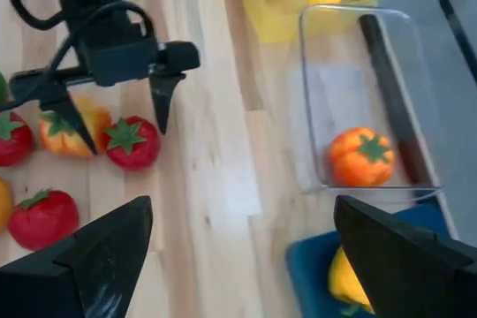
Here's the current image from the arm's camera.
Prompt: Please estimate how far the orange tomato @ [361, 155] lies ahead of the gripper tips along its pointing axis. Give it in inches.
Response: It's 9.2 inches.

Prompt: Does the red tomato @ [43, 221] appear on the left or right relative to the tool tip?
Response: The red tomato @ [43, 221]? left.

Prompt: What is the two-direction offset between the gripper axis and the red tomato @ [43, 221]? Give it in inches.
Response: Move the gripper 7.5 inches left and 4.1 inches down.

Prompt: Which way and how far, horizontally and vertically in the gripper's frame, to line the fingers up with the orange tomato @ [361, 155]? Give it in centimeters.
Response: Move 16.5 centimeters right and 5.9 centimeters down.

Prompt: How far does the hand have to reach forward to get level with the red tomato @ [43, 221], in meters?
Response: Around 0.156 meters to go.

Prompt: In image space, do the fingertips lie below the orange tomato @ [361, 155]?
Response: Yes.

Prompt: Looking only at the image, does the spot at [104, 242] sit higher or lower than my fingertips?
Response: The spot at [104, 242] is lower in the image.

